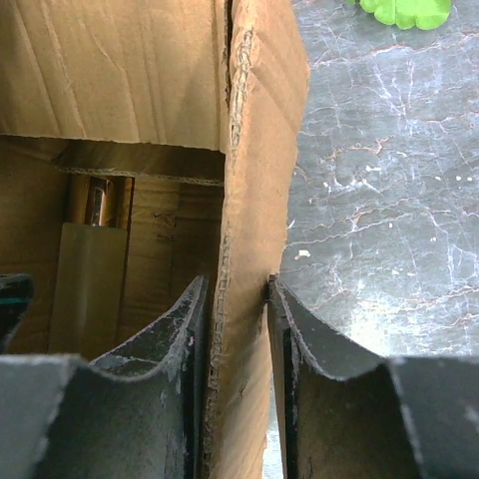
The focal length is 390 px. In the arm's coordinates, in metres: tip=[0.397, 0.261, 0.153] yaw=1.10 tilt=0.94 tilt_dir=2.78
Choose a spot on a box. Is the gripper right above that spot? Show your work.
Box: at (179, 95)
Spot straight below the gripper: (238, 287)
Error right in the image: about -0.021 m
Error up in the image: about 0.075 m
Image right, in the arm's axes = (cos(yaw), sin(yaw)) = (cos(1.10), sin(1.10)) = (0.454, 0.891)
Image up, in the arm's axes = (-sin(yaw), cos(yaw)) = (-0.891, 0.454)
Move = error right * image right + error up * image up = -0.021 * (0.454, 0.891) + 0.075 * (-0.891, 0.454) = (-0.076, 0.015) m
New position = tip + move = (0.397, 0.261) + (-0.076, 0.015) = (0.321, 0.276) m
Distance to move = sqrt((-0.076)^2 + 0.015^2) = 0.077 m
Lined up (within 0.02 m)? 0.077 >= 0.02, so no
